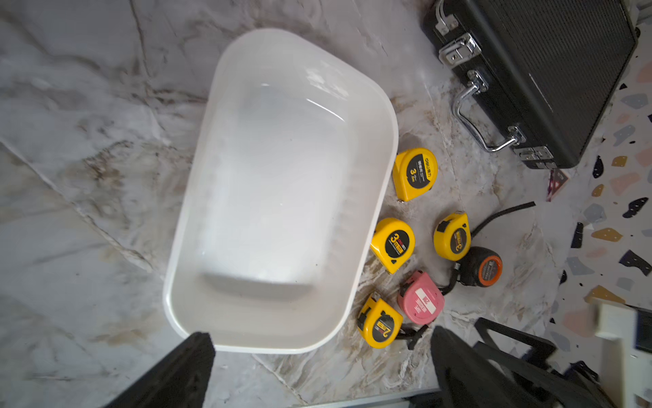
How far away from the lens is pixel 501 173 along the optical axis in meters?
0.370

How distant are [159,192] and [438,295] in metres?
0.361

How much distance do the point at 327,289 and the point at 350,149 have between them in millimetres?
156

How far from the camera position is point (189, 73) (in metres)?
0.208

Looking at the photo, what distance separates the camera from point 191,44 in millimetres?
205

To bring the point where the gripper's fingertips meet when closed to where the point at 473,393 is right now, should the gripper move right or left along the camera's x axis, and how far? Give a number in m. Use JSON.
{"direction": "right", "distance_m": 0.048}

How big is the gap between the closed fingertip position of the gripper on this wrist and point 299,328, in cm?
16.2

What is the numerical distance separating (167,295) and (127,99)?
159 millimetres

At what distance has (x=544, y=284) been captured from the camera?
46.5 centimetres

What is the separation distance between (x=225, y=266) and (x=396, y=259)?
0.203m

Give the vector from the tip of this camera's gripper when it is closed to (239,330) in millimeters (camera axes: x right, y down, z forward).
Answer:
(-80, 56, 124)

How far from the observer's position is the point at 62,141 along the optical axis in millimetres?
186

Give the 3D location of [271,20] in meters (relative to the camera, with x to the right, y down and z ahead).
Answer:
(-0.050, -0.176, 0.224)

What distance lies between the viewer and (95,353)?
217 millimetres

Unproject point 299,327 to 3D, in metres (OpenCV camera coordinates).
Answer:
(-0.024, 0.115, 0.244)

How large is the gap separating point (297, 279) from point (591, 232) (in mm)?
657

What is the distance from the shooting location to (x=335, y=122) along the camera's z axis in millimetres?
261

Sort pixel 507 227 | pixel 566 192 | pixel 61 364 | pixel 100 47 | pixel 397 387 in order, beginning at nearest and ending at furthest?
pixel 100 47, pixel 61 364, pixel 397 387, pixel 507 227, pixel 566 192

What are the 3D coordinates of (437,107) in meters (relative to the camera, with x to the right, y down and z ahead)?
(0.155, -0.132, 0.307)

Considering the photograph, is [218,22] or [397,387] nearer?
[218,22]

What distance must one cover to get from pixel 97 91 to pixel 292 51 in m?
0.164

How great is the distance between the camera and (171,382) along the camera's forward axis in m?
0.070

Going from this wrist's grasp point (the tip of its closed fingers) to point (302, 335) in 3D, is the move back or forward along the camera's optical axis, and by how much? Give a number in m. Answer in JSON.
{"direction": "forward", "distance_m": 0.140}

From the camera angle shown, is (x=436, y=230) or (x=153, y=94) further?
(x=436, y=230)

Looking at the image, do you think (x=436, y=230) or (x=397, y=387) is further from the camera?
(x=397, y=387)

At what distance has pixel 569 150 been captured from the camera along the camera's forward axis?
315mm

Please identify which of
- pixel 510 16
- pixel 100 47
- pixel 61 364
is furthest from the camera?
pixel 510 16
